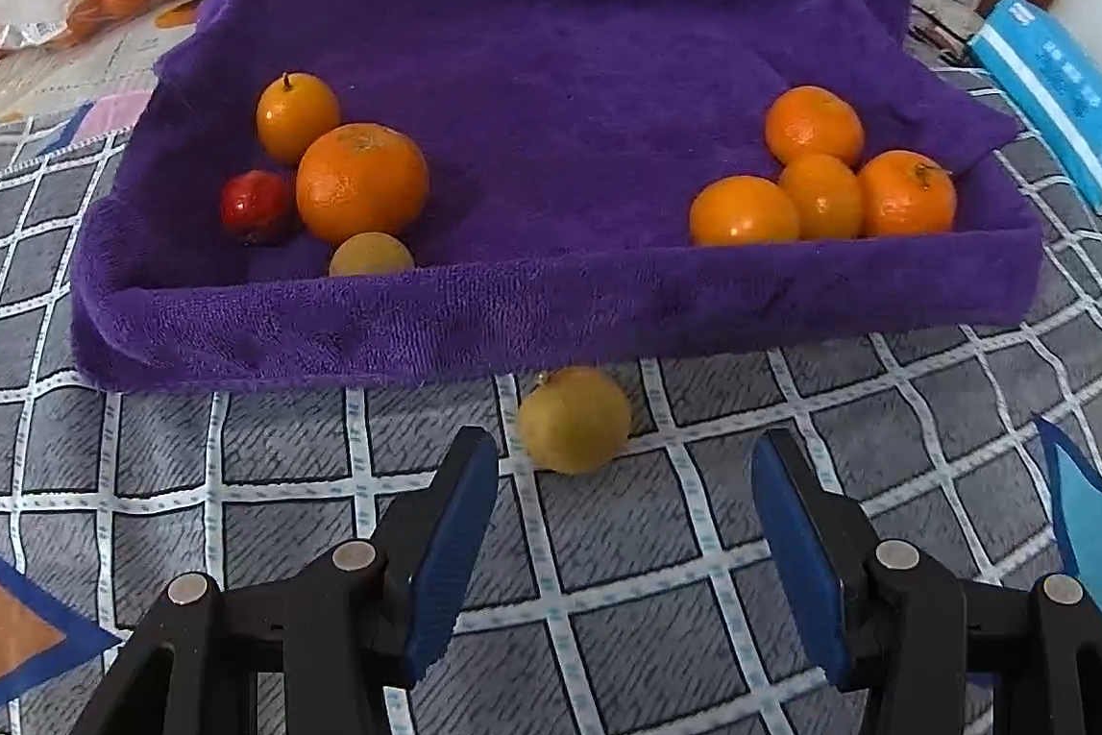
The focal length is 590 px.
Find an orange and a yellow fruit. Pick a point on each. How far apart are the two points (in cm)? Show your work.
Orange: pixel (359, 181), depth ≈ 15.1 cm
Yellow fruit: pixel (574, 419), depth ≈ 13.6 cm
Difference across the image ≈ 8.6 cm
Depth difference = 15.1 − 13.6 = 1.5 cm
Straight-line distance = √(difference across the image² + depth difference²) = √(8.6² + 1.5²) = 8.7 cm
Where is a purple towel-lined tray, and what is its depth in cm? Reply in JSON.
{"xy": [568, 93], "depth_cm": 23.7}
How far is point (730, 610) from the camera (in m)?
0.129
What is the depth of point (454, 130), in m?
0.213
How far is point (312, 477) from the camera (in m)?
0.130
